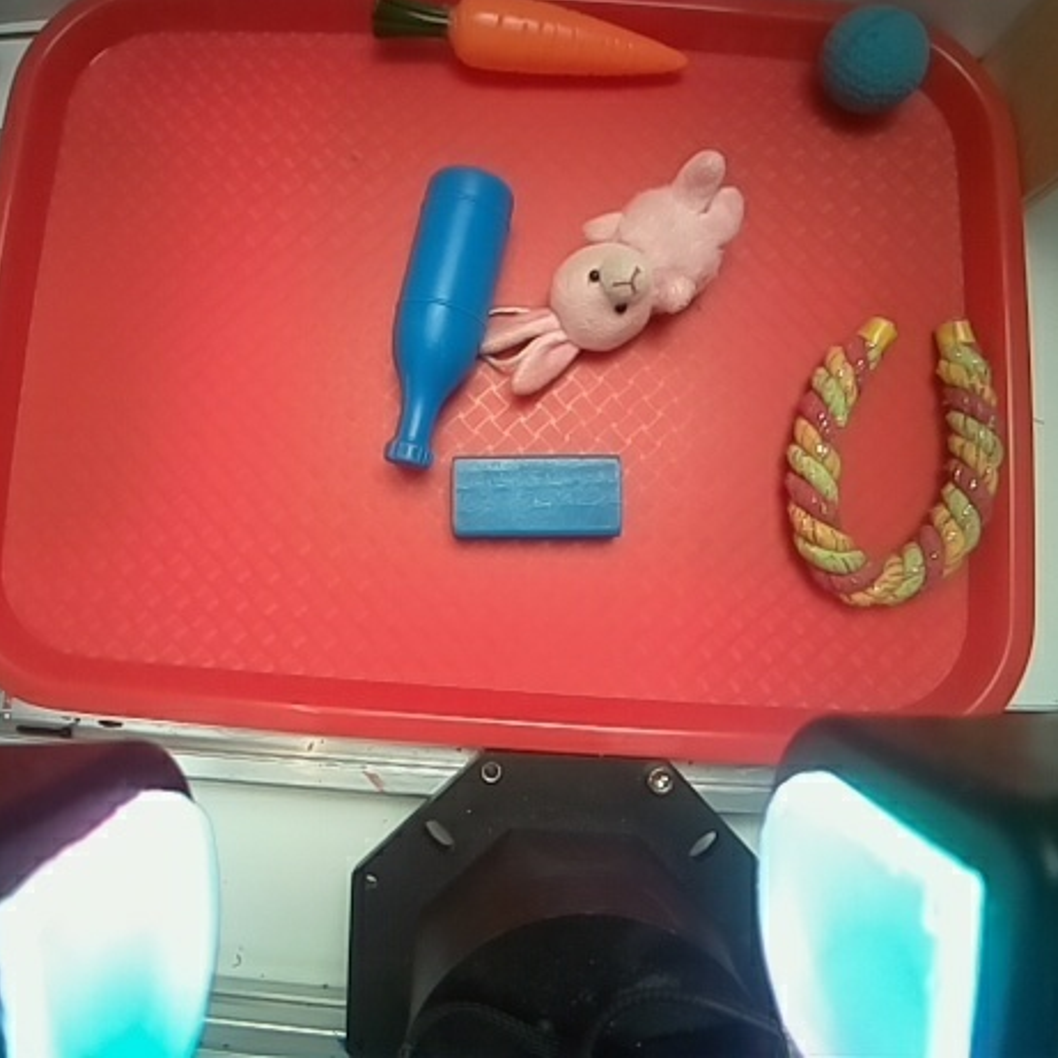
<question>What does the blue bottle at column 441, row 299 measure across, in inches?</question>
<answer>It's about 1.2 in across.</answer>
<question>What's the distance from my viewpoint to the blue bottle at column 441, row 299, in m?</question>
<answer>Its depth is about 0.262 m.</answer>
